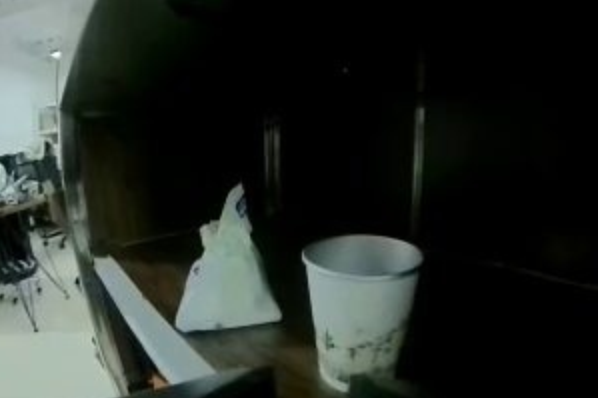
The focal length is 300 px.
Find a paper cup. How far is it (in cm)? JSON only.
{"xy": [363, 311], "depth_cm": 15.0}
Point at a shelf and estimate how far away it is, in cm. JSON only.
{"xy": [135, 315], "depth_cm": 26.4}
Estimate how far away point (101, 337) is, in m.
0.45
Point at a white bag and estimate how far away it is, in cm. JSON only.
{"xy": [223, 271], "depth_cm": 23.7}
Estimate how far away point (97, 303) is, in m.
0.43
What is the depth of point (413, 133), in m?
0.44
